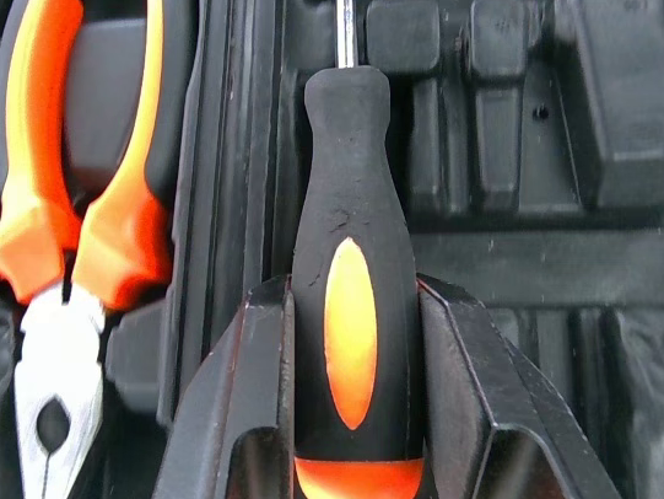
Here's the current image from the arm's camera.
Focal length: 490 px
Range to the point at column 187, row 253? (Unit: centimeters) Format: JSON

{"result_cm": 9.9}

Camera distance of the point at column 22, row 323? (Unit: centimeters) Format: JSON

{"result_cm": 10.5}

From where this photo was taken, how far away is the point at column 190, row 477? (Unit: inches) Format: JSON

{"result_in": 2.0}

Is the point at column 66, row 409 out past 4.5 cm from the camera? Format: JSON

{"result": true}

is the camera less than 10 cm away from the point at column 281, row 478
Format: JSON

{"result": true}

